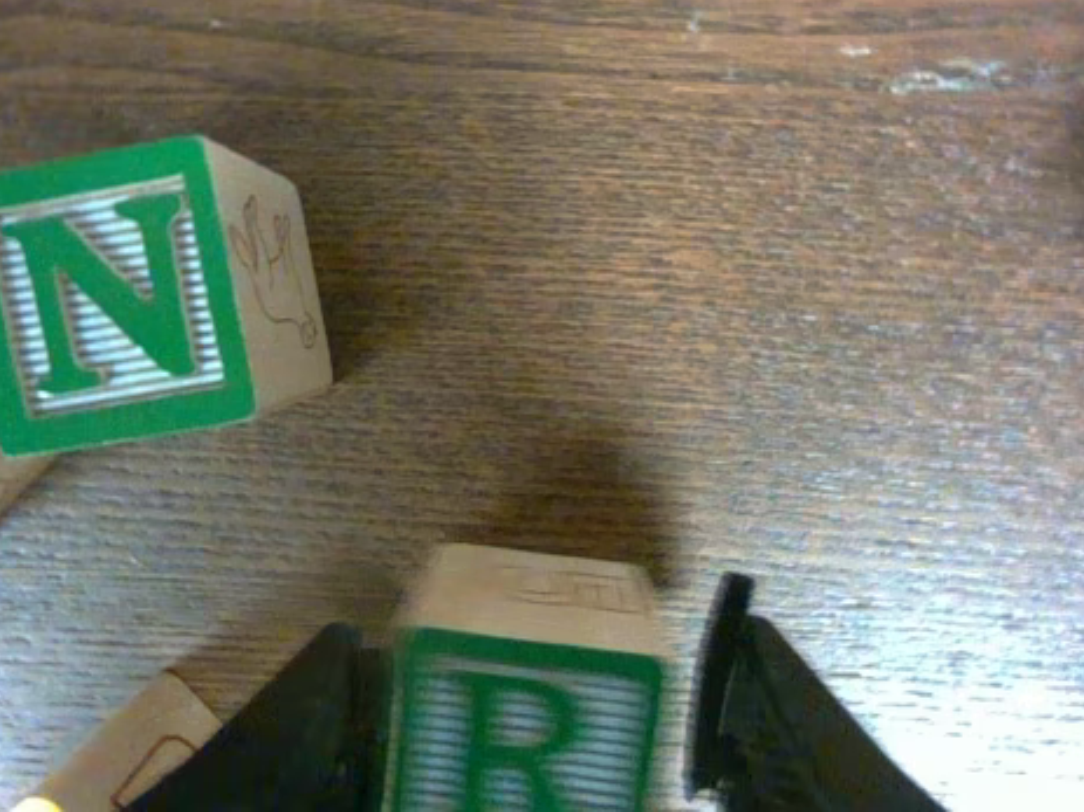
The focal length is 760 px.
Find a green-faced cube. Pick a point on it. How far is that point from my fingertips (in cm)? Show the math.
Where the fingertips would meet: at (494, 667), depth ≈ 9.5 cm
Green-faced cube: at (132, 251), depth ≈ 7.9 cm
Ahead = object depth - fingertip depth = 7.9 - 9.5 = -1.6 cm
Right of the fingertips ≈ -3.8 cm
Down from the fingertips ≈ -4.9 cm
Distance = √(ahead² + right² + down²) = √((-1.6)² + (-3.8)² + (-4.9)²) = 6.4 cm
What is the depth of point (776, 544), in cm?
11.0
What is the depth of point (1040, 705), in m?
0.110
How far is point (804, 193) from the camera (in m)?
0.104
